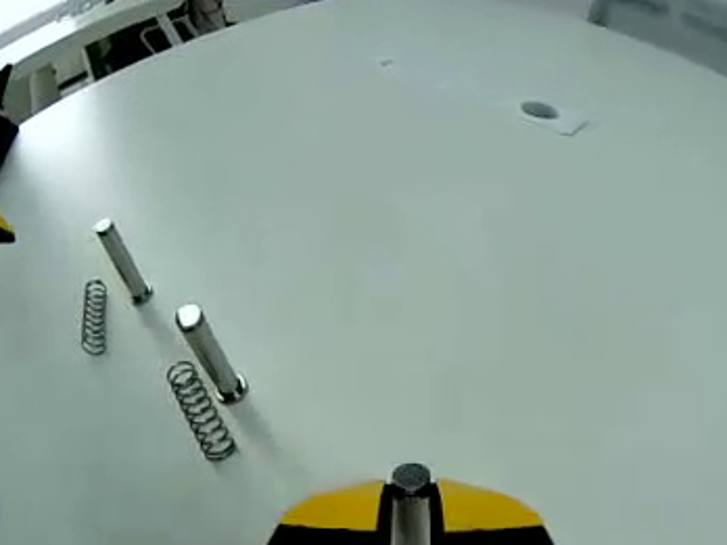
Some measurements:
deeper object, the point at column 191, row 291 vs the point at column 306, row 188: The point at column 306, row 188
the point at column 358, row 17 range from camera: 28.5 in
larger camera distance the point at column 143, row 339 or the point at column 642, row 514: The point at column 143, row 339
distance from camera to the point at column 141, row 234: 11.8 in
